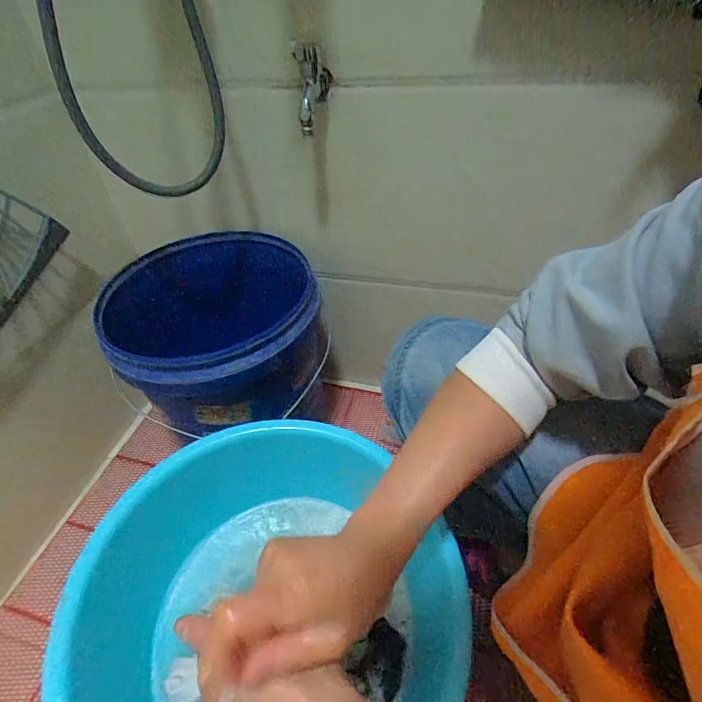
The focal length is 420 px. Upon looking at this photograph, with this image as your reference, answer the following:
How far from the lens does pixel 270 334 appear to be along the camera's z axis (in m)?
0.541

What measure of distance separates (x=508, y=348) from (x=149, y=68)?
56.3cm

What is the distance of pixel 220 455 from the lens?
0.487 metres

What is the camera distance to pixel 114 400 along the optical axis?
0.837 metres

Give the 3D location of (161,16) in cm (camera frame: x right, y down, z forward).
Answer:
(-22.1, -39.1, 49.5)

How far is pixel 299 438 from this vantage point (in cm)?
50.0

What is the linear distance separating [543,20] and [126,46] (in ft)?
1.549

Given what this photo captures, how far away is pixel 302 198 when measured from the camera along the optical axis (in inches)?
28.67

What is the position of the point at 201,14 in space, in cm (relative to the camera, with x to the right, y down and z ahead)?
(-18.7, -41.9, 52.9)

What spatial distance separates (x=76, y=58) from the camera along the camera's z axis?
546mm

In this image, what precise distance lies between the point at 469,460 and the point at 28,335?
0.730m

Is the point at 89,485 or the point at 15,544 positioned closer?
the point at 15,544

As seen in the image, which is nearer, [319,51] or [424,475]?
[424,475]

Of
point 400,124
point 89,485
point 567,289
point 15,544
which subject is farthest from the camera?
point 89,485

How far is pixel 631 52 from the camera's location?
418 millimetres

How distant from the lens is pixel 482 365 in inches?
13.06

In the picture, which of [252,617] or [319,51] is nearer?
[252,617]

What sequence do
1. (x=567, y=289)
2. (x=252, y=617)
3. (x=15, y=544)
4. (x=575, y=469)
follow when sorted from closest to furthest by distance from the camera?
1. (x=252, y=617)
2. (x=567, y=289)
3. (x=575, y=469)
4. (x=15, y=544)

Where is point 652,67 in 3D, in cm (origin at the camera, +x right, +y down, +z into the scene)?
(30.5, -28.7, 42.9)

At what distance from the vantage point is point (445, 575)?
0.405 metres

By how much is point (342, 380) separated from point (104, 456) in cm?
50.2

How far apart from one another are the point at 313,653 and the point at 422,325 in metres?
0.290

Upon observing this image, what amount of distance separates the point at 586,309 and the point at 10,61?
0.674 meters
